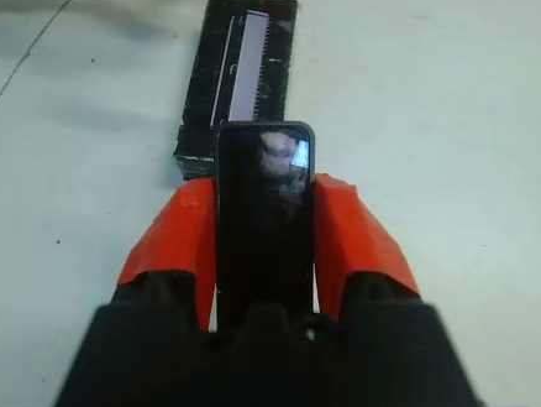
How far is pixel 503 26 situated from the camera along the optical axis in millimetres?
245

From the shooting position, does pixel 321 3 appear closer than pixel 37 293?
No

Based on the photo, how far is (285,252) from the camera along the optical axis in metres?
0.113

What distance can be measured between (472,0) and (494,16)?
1.9 centimetres

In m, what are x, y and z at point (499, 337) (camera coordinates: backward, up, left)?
(-0.175, -0.064, -0.109)

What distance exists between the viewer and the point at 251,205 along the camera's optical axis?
4.43 inches

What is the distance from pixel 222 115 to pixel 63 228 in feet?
0.348

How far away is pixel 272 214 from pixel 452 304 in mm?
121

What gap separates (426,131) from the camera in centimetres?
21.8

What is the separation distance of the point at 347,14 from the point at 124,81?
0.501ft

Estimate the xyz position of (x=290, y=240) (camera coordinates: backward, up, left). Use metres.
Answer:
(-0.113, -0.011, -0.006)

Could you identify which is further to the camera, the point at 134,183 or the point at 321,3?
the point at 321,3

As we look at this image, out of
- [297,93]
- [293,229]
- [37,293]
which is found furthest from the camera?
[297,93]

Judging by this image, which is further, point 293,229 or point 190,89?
point 190,89

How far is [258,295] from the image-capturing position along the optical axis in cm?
11.3

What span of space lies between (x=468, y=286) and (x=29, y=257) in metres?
0.227

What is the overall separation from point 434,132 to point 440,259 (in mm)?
75

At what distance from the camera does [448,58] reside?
0.236 meters

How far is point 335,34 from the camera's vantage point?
0.806 feet

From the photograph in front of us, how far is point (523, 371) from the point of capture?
169mm

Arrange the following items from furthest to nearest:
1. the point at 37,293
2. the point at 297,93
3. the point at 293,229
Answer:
the point at 297,93 → the point at 37,293 → the point at 293,229

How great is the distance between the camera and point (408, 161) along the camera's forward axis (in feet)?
0.691

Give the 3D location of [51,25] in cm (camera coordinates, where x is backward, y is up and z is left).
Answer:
(-25.2, 12.2, 15.0)
